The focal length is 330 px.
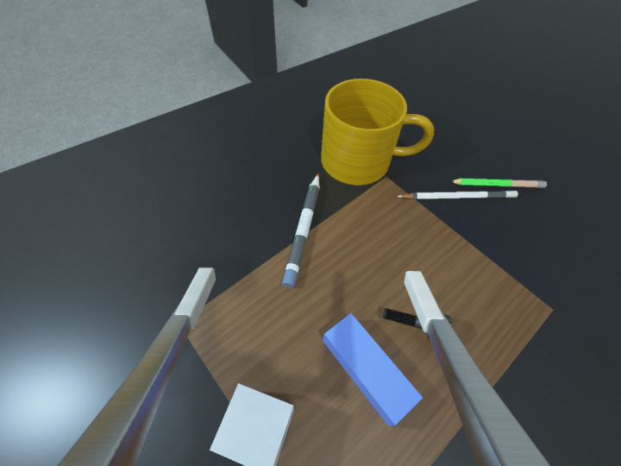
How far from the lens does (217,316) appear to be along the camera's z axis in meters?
0.288

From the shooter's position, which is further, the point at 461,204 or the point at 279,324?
the point at 461,204

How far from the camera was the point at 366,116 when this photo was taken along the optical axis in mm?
385

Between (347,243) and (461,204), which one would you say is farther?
(461,204)

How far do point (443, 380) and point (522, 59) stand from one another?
51.9cm

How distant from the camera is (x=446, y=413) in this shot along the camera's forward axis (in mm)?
253

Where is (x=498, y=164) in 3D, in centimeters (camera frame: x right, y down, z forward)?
(22.5, -8.2, 39.5)

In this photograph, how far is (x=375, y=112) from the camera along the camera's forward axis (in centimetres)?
37.6

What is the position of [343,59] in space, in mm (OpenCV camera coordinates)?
(51, -266, 504)

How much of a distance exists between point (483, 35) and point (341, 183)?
0.416 m

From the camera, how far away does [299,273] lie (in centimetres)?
31.2

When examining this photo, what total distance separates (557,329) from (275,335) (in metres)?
0.248

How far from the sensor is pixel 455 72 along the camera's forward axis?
0.494 meters

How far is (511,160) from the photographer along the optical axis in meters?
0.399

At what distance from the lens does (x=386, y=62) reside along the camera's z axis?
0.502 metres

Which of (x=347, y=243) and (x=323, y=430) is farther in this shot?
(x=347, y=243)

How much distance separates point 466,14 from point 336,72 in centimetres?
30.5
